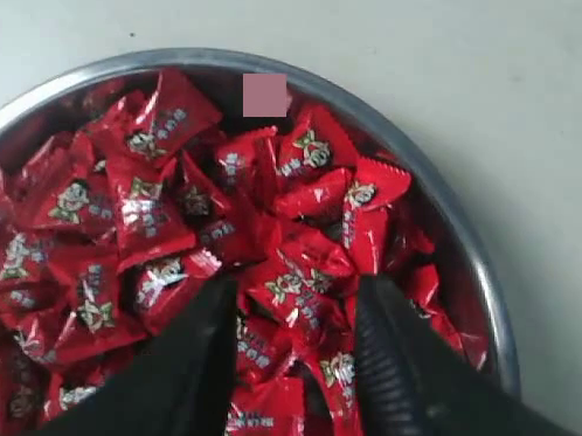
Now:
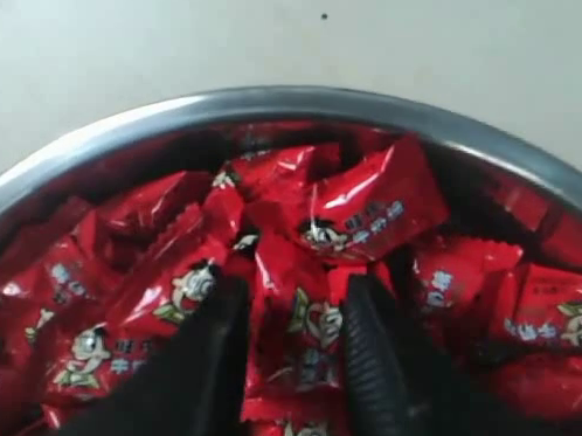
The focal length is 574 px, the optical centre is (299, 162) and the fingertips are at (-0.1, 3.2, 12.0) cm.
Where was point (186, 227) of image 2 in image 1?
[58, 162]
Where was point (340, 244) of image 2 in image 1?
[151, 142]
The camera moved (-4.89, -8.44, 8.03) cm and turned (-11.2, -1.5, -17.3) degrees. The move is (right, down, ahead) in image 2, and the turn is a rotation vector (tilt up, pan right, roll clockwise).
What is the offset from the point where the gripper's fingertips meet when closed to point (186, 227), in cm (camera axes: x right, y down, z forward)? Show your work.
In image 1: (58, 162)
Lens distortion: small
Corrected for the turn = (58, 162) rotated by (11.2, 1.5, 17.3) degrees = (96, -21)
Shift in y = -21 - 227 = -248 px
Pixels from centre = -21 - 162 = -183 px
Depth = (focal length * move down - pixels from centre * move ahead) / shift = (574 * (-8.44) - (-183) * 8.03) / (-248) = (-4844.56 - (-1469.49)) / (-248) = -3375.07 / (-248) = 13.6 cm
Right of the camera = (x - centre x) * depth / focal length = (186 - 299) * 13.6 / 574 = -2.7 cm
Down from the camera = (y - centre y) * depth / focal length = (227 - 162) * 13.6 / 574 = 1.5 cm
From the fingertips = (right, down, depth) - fingertips = (-2.7, 1.5, 13.6) - (-0.1, 3.2, 12.0) = (-2.6, -1.7, 1.6) cm
If I closed now, would that point be between the fingertips? no
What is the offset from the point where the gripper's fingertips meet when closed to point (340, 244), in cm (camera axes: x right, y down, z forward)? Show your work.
In image 1: (151, 142)
Lens distortion: small
Corrected for the turn = (151, 142) rotated by (11.2, 1.5, 17.3) degrees = (192, -13)
Shift in y = -13 - 244 = -257 px
Pixels from centre = -13 - 162 = -175 px
Depth = (focal length * move down - pixels from centre * move ahead) / shift = (574 * (-8.44) - (-175) * 8.03) / (-257) = (-4844.56 - (-1405.25)) / (-257) = -3439.31 / (-257) = 13.4 cm
Right of the camera = (x - centre x) * depth / focal length = (340 - 299) * 13.4 / 574 = 1.0 cm
Down from the camera = (y - centre y) * depth / focal length = (244 - 162) * 13.4 / 574 = 1.9 cm
From the fingertips = (right, down, depth) - fingertips = (1.0, 1.9, 13.4) - (-0.1, 3.2, 12.0) = (1.1, -1.3, 1.4) cm
If I closed now, would that point be between the fingertips? no
